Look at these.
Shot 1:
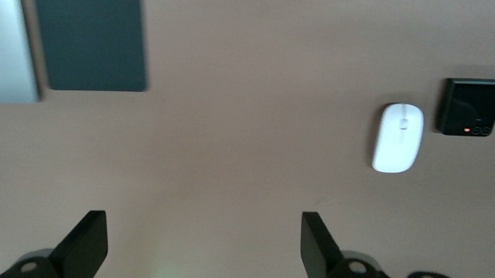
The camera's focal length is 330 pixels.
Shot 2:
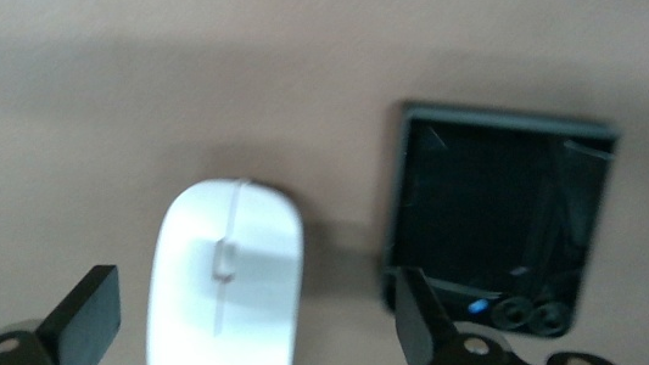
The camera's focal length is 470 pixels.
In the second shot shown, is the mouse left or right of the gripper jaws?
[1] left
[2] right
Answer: 1
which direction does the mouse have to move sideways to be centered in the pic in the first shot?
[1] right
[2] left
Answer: 2
